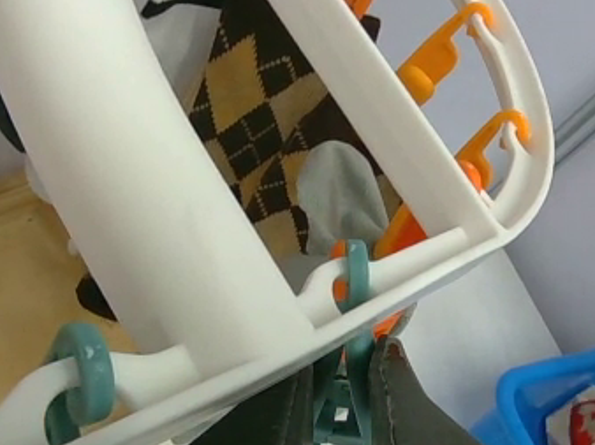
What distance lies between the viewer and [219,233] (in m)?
0.121

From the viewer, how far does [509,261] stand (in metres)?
0.911

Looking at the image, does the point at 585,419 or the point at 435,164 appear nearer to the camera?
the point at 435,164

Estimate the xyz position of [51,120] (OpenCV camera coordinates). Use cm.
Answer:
(-4.4, -1.8, 12.6)

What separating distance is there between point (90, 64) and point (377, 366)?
7.6 cm

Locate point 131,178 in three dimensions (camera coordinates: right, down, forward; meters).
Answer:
(-0.029, -0.007, 0.122)

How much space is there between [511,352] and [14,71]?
0.763 metres

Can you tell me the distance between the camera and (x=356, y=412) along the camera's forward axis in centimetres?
13.4

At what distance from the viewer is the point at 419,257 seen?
0.476 ft

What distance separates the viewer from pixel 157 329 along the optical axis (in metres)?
0.115

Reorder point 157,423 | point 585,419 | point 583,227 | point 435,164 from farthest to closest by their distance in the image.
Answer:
1. point 583,227
2. point 585,419
3. point 435,164
4. point 157,423

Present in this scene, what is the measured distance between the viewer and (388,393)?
0.108 m

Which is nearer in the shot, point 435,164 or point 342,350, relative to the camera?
point 342,350

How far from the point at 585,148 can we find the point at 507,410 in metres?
0.433

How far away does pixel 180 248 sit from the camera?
118 millimetres

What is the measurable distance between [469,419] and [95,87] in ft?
2.169

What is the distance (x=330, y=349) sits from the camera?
4.85 inches

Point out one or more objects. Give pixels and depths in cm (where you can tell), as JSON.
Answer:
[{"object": "teal peg", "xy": [347, 410], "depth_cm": 13.9}, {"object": "argyle sock", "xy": [266, 129]}]
